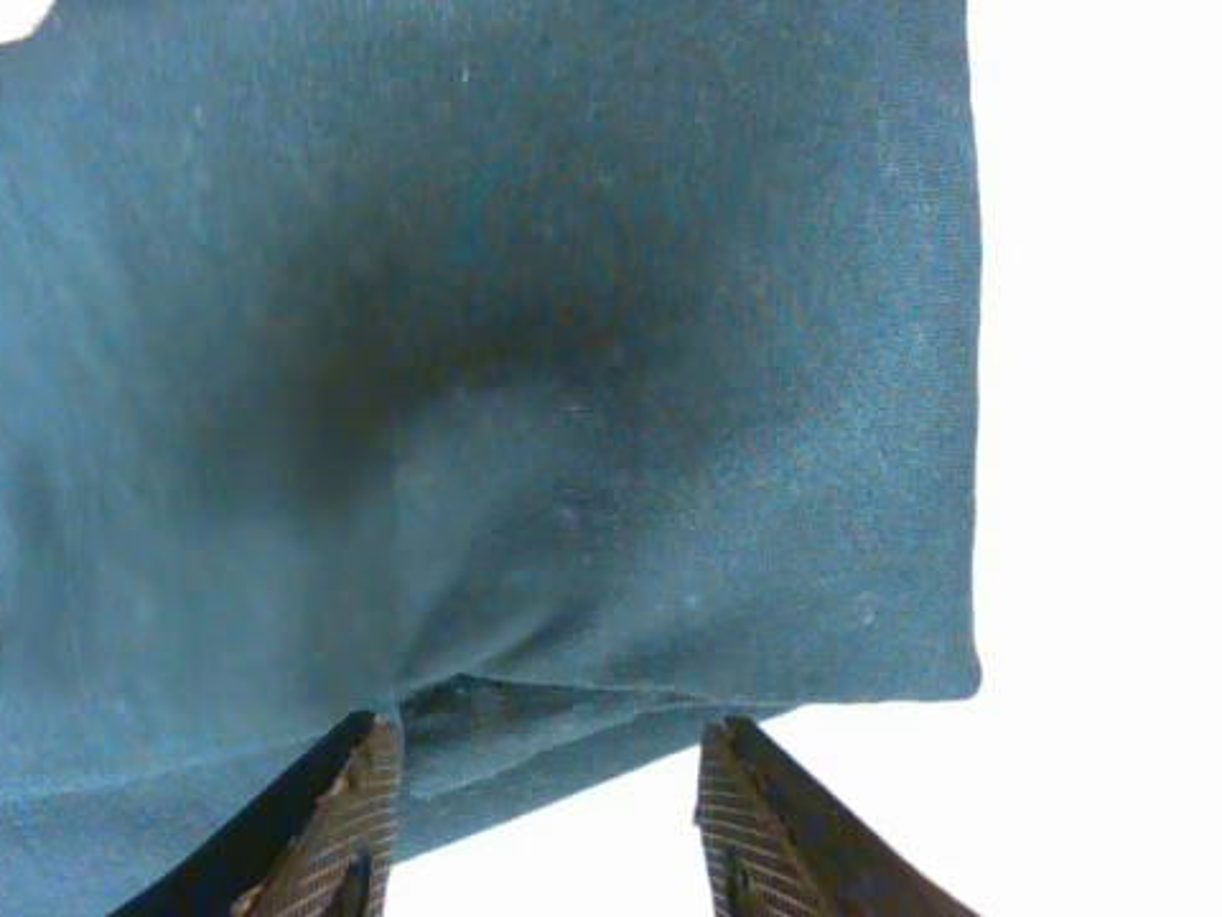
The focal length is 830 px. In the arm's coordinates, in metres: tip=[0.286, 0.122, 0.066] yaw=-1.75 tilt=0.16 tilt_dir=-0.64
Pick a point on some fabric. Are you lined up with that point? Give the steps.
Fabric: at (357, 352)
Spot straight below the gripper: (521, 534)
Error right in the picture ≈ -0.030 m
Error up in the picture ≈ 0.035 m
Picture right, in the arm's axes = (cos(yaw), sin(yaw)) = (cos(-1.75), sin(-1.75)) = (-0.178, -0.984)
Picture up, in the arm's axes = (-sin(yaw), cos(yaw)) = (0.984, -0.178)
Move = error right · picture right + error up · picture up = -0.030 · (-0.178, -0.984) + 0.035 · (0.984, -0.178) = (0.040, 0.023) m
Goal = tip + move = (0.286, 0.122) + (0.040, 0.023) = (0.326, 0.145) m
Length of the move = √(0.040² + 0.023²) = 0.046 m
Lined up (within 0.02 m)? 0.046 ≥ 0.02, so no
